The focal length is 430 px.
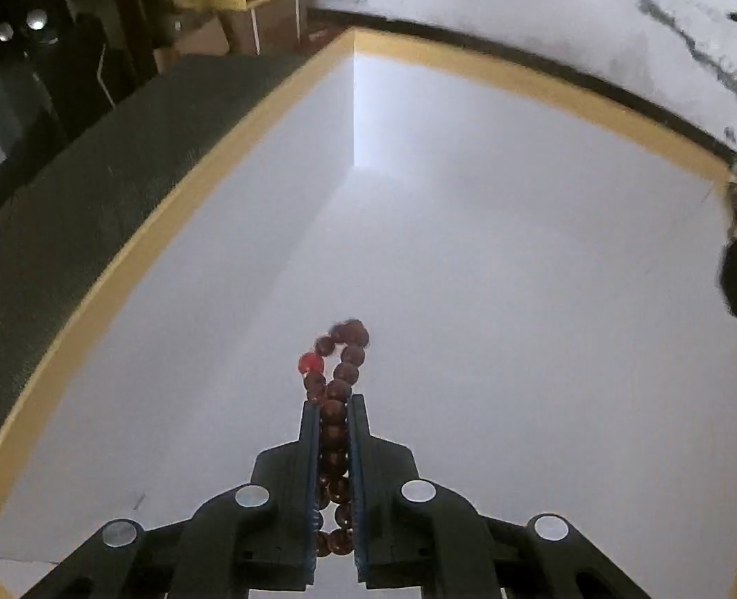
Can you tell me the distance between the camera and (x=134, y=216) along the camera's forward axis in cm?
27.1

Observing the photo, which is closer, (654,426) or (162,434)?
(162,434)

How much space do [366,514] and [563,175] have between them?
0.239 m

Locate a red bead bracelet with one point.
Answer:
(336, 369)

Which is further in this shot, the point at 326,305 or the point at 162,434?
the point at 326,305

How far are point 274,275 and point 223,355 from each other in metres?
0.056

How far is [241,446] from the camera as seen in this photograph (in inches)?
7.55

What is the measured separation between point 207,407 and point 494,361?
0.154 m

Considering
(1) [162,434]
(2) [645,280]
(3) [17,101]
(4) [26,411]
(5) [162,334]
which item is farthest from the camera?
(3) [17,101]

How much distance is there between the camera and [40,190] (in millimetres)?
287

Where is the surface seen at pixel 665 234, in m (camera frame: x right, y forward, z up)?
(0.202, 0.234, 0.043)

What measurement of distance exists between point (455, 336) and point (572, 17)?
1.444 m

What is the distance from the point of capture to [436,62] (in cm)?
21.7

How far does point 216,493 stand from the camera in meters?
0.178

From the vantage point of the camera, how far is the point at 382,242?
264 mm

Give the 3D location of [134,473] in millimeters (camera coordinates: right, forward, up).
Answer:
(-105, 161, -80)

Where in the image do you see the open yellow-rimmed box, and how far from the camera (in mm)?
(534, 85), 204 mm

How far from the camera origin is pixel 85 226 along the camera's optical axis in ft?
0.871

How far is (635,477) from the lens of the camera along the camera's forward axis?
0.626ft
